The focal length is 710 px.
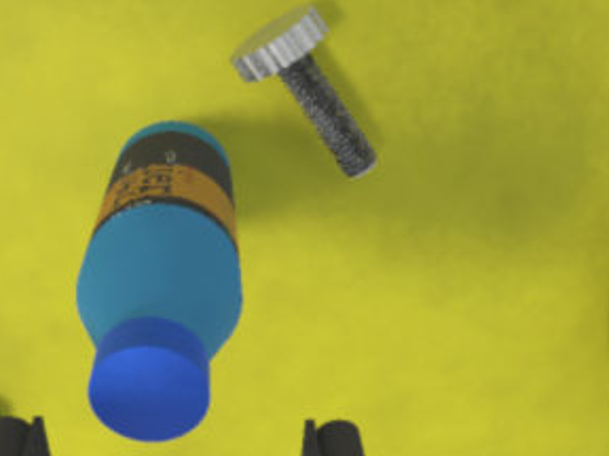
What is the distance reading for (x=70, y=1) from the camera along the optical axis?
0.855 feet

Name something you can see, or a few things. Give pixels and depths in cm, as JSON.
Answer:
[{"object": "bottle", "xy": [161, 281], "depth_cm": 18.1}, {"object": "bolt", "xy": [305, 83], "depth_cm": 26.2}]

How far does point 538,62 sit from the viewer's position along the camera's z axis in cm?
29.7

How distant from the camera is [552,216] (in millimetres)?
331

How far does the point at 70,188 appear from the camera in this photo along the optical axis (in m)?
0.294

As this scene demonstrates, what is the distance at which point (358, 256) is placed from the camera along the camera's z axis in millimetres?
326

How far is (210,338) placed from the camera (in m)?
0.184

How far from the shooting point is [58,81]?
27.4cm
